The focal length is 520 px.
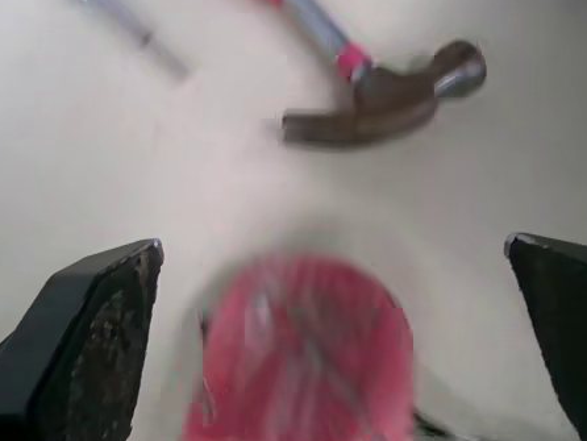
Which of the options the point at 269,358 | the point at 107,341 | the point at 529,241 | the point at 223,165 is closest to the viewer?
the point at 107,341

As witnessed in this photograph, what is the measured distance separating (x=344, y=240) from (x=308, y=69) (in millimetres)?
66

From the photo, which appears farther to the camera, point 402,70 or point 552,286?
point 402,70

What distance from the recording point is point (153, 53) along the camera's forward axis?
188 mm

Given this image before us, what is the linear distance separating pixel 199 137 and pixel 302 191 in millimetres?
40

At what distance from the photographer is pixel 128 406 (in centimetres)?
8.0

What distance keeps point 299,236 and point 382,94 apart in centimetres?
5.6

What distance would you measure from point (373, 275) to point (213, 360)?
0.054 meters

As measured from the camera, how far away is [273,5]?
0.196 m

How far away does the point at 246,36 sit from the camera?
191mm

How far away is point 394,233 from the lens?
6.49 inches

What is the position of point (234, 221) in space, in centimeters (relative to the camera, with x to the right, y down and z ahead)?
(-1.8, 0.0, 16.3)

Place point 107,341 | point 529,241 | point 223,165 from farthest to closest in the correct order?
point 223,165 → point 529,241 → point 107,341

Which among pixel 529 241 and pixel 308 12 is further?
pixel 308 12

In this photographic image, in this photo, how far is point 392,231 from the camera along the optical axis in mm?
165

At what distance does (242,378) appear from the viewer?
130 mm

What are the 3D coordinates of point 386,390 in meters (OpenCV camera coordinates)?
(0.023, 0.041, 0.129)

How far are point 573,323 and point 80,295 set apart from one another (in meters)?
0.074

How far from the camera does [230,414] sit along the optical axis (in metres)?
0.125

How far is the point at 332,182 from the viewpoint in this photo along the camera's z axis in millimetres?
171

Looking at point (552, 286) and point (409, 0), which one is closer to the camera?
point (552, 286)

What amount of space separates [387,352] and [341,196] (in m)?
0.056

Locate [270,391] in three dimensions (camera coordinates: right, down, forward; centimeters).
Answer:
(-0.6, 4.2, 12.8)
